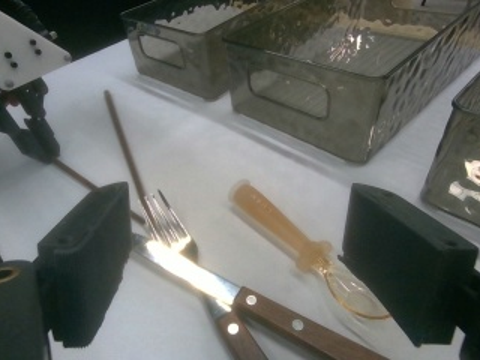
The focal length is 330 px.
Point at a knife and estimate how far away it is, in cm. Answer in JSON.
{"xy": [246, 302], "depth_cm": 18.2}
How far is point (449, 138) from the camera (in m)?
0.188
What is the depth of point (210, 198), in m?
0.261
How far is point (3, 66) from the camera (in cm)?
22.4
